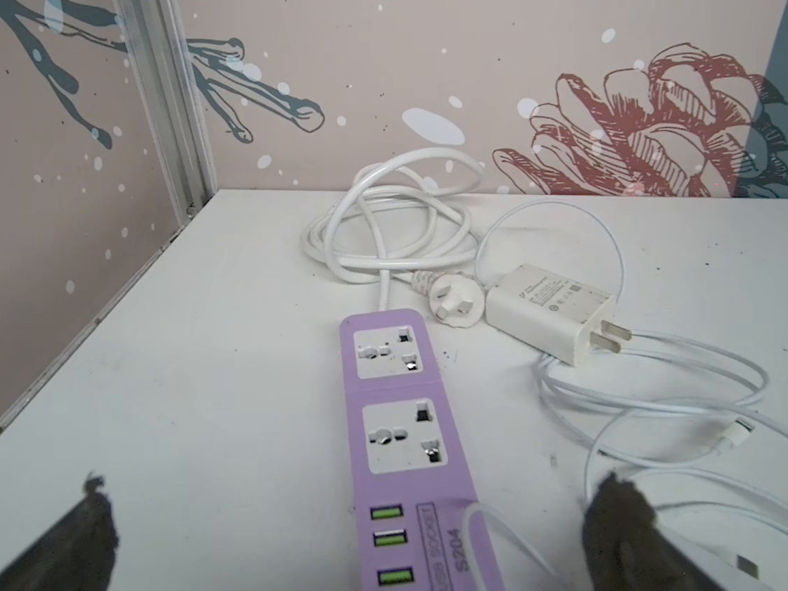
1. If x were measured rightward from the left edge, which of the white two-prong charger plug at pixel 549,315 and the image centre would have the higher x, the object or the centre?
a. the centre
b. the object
b. the object
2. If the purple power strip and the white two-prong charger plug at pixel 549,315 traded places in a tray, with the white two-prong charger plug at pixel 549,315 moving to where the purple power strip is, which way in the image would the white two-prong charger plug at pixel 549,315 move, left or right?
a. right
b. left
b. left
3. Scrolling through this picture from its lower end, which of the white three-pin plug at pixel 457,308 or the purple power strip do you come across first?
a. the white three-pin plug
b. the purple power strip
b. the purple power strip
